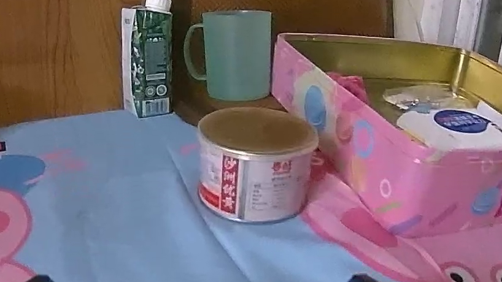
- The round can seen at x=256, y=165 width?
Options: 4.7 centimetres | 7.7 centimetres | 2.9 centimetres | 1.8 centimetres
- 7.7 centimetres
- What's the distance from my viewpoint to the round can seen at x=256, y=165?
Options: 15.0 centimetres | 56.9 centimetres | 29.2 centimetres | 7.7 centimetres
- 29.2 centimetres
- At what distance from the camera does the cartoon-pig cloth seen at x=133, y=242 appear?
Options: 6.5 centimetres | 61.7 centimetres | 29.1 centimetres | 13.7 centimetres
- 29.1 centimetres
